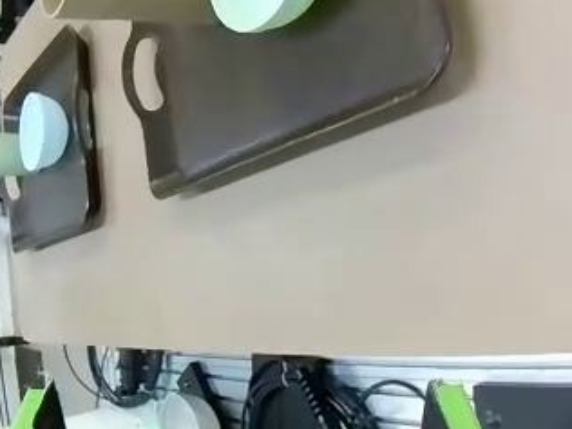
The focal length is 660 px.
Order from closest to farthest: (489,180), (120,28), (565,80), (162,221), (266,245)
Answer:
(565,80), (489,180), (266,245), (162,221), (120,28)

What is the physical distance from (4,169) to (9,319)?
3.493 metres

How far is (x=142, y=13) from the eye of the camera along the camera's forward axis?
535mm

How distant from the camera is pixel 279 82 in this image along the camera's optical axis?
1.758 ft

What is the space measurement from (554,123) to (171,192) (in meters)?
0.391

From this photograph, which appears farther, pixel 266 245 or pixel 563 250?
pixel 266 245

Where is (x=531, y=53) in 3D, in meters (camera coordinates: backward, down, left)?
(-0.360, -0.093, -0.145)

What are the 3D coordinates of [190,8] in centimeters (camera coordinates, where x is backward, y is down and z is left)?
(-55.5, -18.2, 8.2)

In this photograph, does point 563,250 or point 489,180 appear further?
point 489,180

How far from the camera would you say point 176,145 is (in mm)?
670

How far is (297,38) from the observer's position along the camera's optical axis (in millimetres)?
514

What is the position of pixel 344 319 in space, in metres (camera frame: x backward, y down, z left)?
(-0.493, 0.079, -0.045)

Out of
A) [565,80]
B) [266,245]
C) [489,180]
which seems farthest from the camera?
[266,245]

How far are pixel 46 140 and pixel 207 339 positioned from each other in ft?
1.295

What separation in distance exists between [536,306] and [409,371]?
0.288 m

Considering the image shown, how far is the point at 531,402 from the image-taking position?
1.664 feet

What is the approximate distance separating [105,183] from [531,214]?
23.43 inches

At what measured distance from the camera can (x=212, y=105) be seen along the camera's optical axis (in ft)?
2.015

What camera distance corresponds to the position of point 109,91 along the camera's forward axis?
0.809 metres

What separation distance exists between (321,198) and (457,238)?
0.130 meters

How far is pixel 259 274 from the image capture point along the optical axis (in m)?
0.577

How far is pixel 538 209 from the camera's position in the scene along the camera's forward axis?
0.363 m

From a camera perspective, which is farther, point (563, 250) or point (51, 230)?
point (51, 230)
